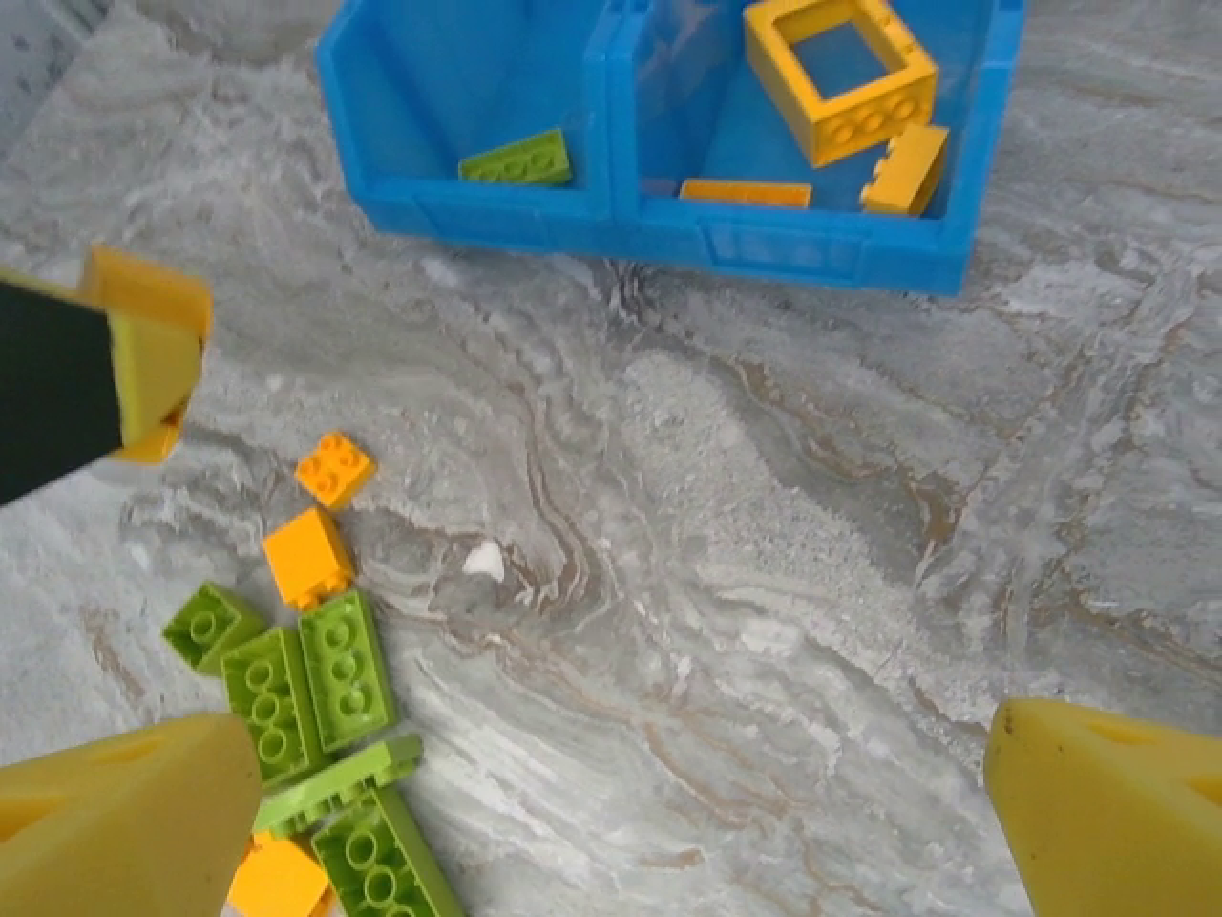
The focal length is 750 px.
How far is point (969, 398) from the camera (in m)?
0.325
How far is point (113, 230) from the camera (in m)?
0.520
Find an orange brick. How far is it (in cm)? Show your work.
Pixel: (308, 554)
Edges: (290, 522), (324, 597)
Size in the image = √((324 − 290)² + (597 − 522)²) = 82 px
True size ≈ 4.2 cm
Distance from the camera = focal length × true size ÷ size in the image = 750 × 4.2 ÷ 82 = 38.4 cm
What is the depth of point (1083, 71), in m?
0.380
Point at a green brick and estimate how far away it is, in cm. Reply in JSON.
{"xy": [379, 864], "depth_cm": 28.7}
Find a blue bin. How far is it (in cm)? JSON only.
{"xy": [646, 85], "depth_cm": 31.8}
